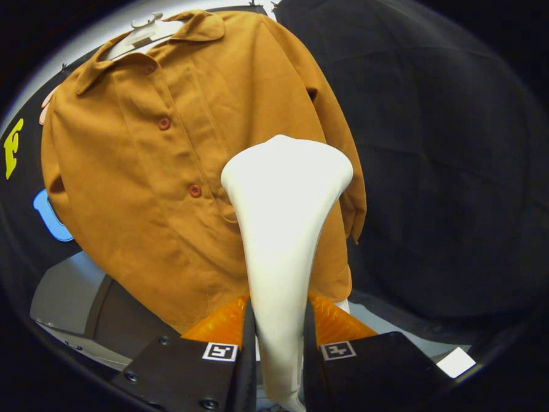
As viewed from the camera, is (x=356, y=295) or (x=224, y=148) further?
(x=356, y=295)

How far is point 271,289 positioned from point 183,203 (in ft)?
0.564

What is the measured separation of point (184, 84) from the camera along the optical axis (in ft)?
0.605

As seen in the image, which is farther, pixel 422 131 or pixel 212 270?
pixel 422 131

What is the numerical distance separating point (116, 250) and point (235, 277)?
18.2 cm

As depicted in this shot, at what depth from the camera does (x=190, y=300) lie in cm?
26.5

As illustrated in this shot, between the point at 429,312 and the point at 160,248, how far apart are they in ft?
3.811

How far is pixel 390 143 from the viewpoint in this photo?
51.1cm

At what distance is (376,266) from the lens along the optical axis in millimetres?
843

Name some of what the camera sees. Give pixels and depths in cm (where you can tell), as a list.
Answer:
- garment steamer [281, 227]: 12.0 cm
- pale hanger [146, 30]
- hanging sleeve [352, 196]: 36.1 cm

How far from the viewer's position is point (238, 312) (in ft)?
0.356

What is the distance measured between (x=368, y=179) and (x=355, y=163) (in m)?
0.377

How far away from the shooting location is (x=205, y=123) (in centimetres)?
20.6

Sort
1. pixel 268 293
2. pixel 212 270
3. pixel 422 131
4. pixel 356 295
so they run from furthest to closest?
pixel 356 295
pixel 422 131
pixel 212 270
pixel 268 293

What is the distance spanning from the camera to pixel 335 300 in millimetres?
345

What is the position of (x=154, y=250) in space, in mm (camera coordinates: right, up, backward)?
(-162, -67, -231)

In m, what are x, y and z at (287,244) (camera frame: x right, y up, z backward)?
(0.008, -0.026, -0.116)

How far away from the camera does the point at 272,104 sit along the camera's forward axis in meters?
0.218
